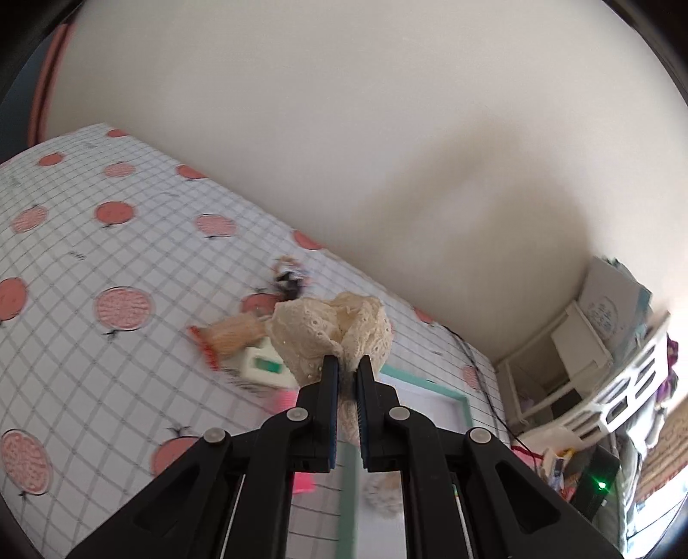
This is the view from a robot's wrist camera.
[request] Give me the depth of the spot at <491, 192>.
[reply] 43.4cm
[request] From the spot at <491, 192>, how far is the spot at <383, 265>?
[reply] 28.0cm
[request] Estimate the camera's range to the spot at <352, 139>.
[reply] 42.2cm
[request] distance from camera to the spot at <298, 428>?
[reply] 7.1cm
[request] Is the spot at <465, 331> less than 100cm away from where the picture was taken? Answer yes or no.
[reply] yes
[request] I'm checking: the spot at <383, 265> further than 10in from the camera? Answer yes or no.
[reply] yes
